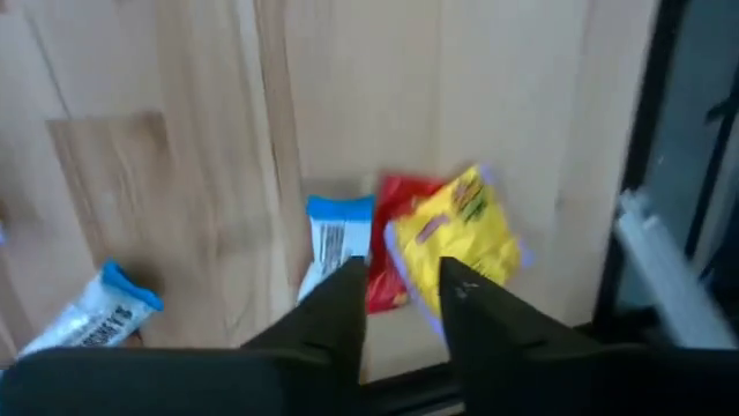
Operator: If the wrist camera were rolled a full turn about its viewing axis before the shot, which side of the blue bar near (x=335, y=237) would the yellow packet near (x=468, y=237) appear on, right or left?
Robot: Right.
Operator: From the camera's view, which side of the gripper, left or right, is opposite the side the yellow packet near (x=468, y=237) is on?
Robot: Left.
